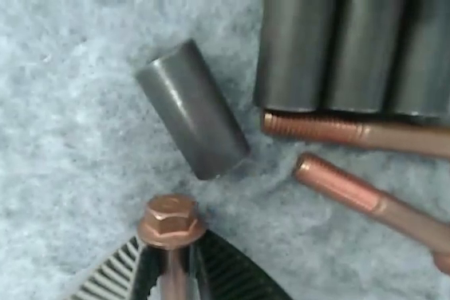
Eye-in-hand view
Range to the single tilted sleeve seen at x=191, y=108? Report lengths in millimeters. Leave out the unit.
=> 93
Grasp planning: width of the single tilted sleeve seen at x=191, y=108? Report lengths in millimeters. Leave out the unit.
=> 17
